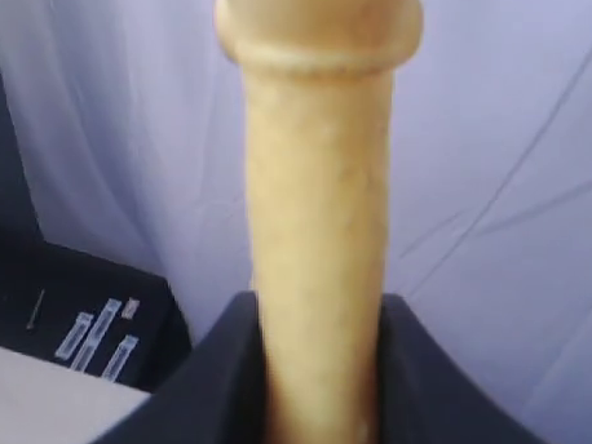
Input: Determine whether the spot at (277, 314) is located at a distance greater than 210 mm from the camera.
Output: nope
Input: Estimate the true distance between the spot at (507, 293) and the spot at (277, 314). In millimetres, please. Roughly is fine. Just the number.
Output: 584
Input: Give me the range from the camera to the spot at (507, 293). In millimetres, please. Roughly is fine. Just the number.
Output: 635
Input: Compute the depth of the spot at (268, 152) in camera coordinates. In millimetres, please. Roughly is fine. Just the number.
Output: 85
Input: Please report the distance between the lens and the spot at (282, 276). In millimetres, please. Roughly is fine. Just the number.
Output: 91
Input: Compute the depth of the spot at (66, 394) in camera coordinates. In millimetres, please. Roughly is fine. Just the number.
Output: 585
